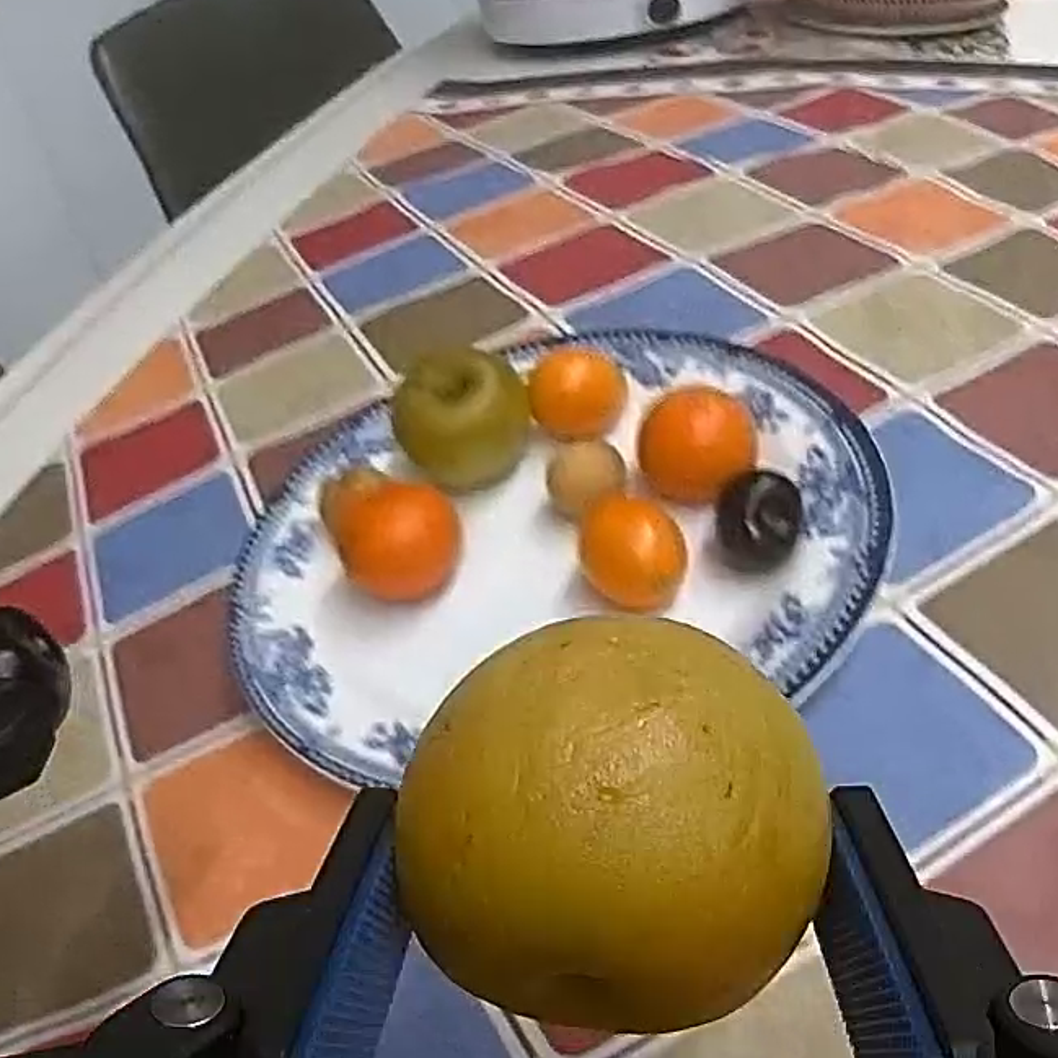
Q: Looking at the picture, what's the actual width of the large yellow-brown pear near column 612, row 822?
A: 4.8 centimetres
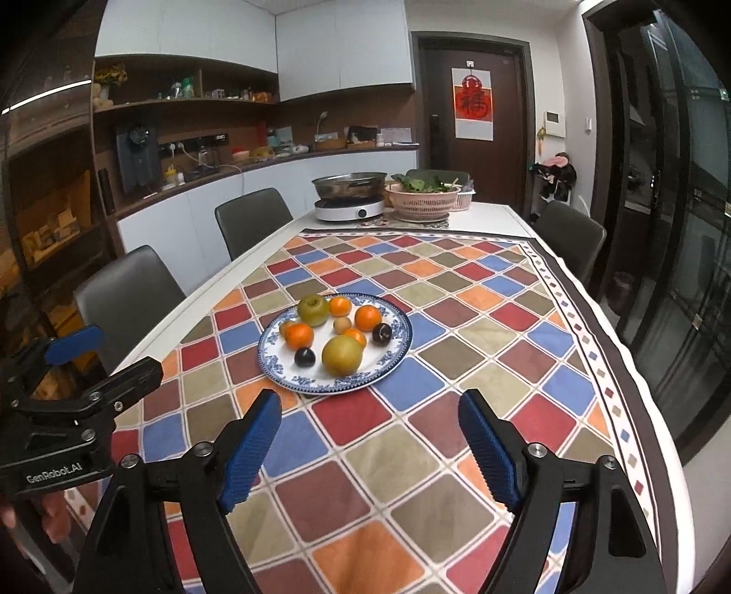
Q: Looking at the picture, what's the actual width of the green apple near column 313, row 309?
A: 4.7 centimetres
